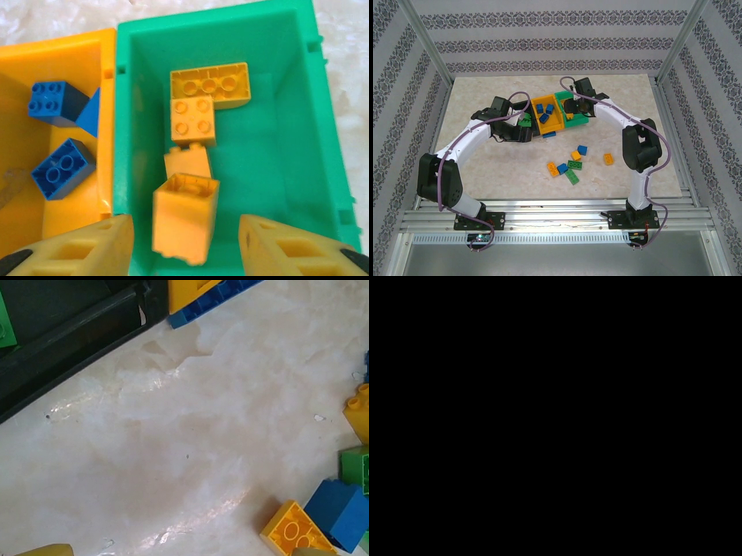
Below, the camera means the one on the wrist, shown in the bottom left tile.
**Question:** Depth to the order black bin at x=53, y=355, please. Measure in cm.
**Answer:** 15.0 cm

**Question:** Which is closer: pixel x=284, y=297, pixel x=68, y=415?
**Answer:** pixel x=68, y=415

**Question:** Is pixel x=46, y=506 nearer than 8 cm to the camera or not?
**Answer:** no

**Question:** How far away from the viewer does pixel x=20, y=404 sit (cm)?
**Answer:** 15.2 cm

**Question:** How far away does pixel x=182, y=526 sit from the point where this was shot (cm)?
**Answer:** 22.5 cm

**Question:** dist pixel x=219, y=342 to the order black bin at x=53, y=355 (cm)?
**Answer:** 11.4 cm

